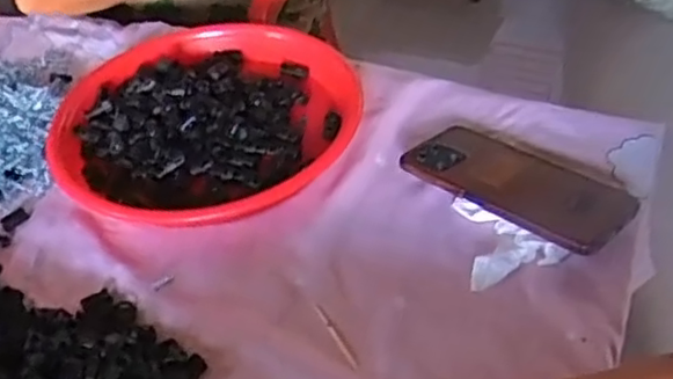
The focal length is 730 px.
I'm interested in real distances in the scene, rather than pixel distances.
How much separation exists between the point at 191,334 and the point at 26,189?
219 millimetres

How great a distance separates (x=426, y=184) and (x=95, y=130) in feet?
0.938

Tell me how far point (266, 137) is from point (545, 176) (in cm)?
22.3

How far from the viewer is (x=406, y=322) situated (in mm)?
468

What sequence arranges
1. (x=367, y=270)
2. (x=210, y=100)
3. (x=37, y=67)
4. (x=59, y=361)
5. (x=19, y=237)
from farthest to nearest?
1. (x=37, y=67)
2. (x=210, y=100)
3. (x=19, y=237)
4. (x=367, y=270)
5. (x=59, y=361)

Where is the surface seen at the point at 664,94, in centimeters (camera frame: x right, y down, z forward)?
(76.8, -22.2, 171.0)

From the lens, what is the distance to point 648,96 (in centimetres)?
172.7

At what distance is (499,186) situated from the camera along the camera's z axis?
52.2cm

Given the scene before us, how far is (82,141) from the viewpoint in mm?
617

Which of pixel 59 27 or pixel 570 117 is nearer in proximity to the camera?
pixel 570 117

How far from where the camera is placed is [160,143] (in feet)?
1.934

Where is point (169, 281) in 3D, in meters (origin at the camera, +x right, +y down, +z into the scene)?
(-0.115, 0.063, 0.503)

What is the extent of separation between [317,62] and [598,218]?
29.1 cm

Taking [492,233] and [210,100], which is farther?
[210,100]

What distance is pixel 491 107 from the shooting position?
0.620 metres

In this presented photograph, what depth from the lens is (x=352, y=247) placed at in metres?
0.516

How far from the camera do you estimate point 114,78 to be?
66.0 centimetres

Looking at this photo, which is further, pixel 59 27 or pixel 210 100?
pixel 59 27

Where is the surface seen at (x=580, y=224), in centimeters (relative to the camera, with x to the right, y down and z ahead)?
(16.5, 2.3, 49.2)

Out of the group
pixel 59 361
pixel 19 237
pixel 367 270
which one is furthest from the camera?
pixel 19 237

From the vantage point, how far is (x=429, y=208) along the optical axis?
544 millimetres

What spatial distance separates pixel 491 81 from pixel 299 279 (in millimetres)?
1863
